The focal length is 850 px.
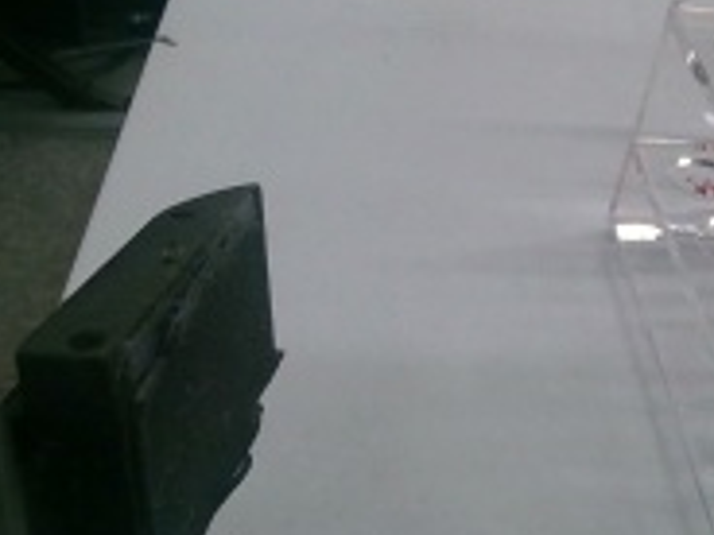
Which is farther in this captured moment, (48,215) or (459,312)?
(48,215)

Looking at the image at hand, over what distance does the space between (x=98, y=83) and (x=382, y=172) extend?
1253 millimetres

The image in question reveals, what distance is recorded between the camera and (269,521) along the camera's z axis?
174 millimetres

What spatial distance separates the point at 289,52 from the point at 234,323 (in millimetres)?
226

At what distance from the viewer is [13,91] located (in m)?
1.442

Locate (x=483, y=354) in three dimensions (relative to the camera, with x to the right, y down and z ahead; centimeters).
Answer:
(3.1, 2.1, 20.3)

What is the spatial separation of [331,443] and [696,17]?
0.125 metres

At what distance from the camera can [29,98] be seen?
1.431 m

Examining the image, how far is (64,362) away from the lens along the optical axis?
2.68 inches

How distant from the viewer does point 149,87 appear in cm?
28.0

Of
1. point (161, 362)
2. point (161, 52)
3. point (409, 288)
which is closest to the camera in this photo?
point (161, 362)

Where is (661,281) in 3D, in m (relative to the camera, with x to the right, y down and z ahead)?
(0.083, 0.004, 0.220)

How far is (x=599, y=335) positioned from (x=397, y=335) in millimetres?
50

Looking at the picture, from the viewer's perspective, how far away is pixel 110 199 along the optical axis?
0.789ft

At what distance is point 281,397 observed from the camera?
19.5 cm

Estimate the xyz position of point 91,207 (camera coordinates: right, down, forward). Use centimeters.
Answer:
(-36.5, -8.6, 124.3)

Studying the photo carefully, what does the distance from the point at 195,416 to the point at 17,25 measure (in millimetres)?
1435

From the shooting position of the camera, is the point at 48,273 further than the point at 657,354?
Yes

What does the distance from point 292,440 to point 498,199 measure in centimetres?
9.6

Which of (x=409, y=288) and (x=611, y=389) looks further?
(x=409, y=288)

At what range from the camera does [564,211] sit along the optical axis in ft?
0.785

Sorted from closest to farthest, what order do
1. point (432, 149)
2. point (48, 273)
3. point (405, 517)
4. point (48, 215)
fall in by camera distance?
point (405, 517)
point (432, 149)
point (48, 273)
point (48, 215)

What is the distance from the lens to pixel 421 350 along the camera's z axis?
20.3 cm
